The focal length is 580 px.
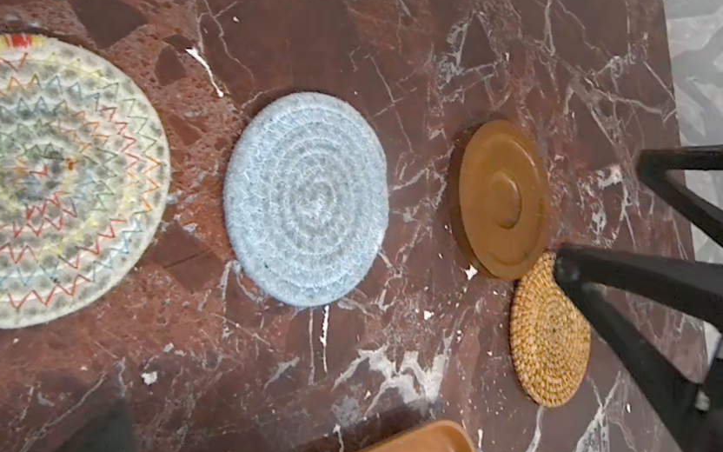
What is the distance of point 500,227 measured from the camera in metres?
0.42

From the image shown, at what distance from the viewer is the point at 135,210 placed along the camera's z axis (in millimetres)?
264

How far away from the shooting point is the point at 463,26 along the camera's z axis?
1.373ft

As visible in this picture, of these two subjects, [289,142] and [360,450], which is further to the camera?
[360,450]

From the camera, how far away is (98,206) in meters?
0.26

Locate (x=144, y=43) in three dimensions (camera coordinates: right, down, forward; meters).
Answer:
(-0.100, -0.080, 0.272)

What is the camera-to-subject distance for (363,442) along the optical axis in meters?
0.35

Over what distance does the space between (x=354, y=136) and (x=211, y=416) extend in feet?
0.49

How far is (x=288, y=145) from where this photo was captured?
0.31 m

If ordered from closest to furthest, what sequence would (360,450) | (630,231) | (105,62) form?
1. (105,62)
2. (360,450)
3. (630,231)

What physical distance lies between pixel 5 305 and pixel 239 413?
114 millimetres

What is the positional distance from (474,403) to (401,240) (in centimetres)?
11.9

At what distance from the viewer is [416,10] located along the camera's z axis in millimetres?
386

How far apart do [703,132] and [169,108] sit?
69.3 centimetres

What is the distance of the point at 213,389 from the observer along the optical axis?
0.30 metres

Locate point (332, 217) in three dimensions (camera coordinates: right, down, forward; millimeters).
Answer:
(-15, -7, 330)

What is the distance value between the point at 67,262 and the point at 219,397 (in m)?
0.09

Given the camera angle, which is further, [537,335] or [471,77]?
[537,335]

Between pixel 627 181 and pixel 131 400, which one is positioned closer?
pixel 131 400

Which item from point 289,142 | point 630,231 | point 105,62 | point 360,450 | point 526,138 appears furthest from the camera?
point 630,231

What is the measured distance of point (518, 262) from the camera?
43.5 cm

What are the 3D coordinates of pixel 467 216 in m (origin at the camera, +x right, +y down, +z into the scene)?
(0.074, -0.008, 0.400)

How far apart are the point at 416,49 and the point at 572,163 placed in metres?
0.20
